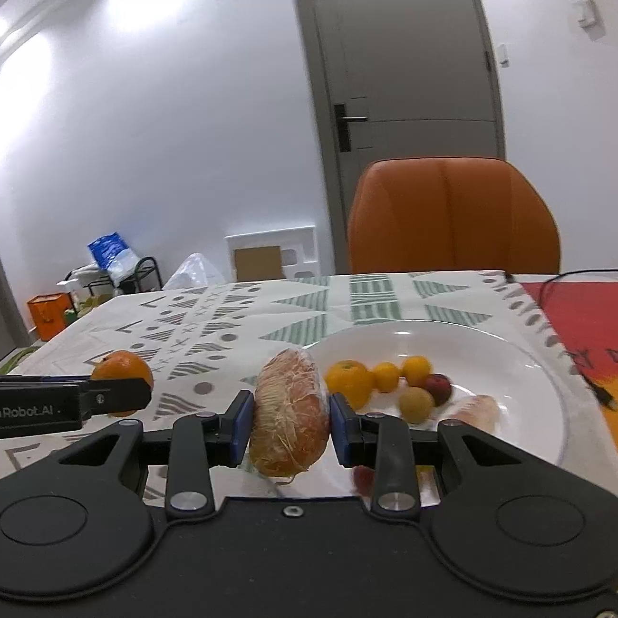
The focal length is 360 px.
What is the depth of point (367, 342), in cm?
29.0
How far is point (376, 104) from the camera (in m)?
1.372
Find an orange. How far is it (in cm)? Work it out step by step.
Pixel: (350, 378)
Opposite edges: (331, 367), (370, 395)
Size in pixels = sqrt((370 - 331)**2 + (395 - 367)**2) = 48 px
True size ~ 3.6 cm
Distance = focal length * true size / size in pixels = 360 * 3.6 / 48 = 27.0 cm
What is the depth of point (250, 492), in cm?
20.6
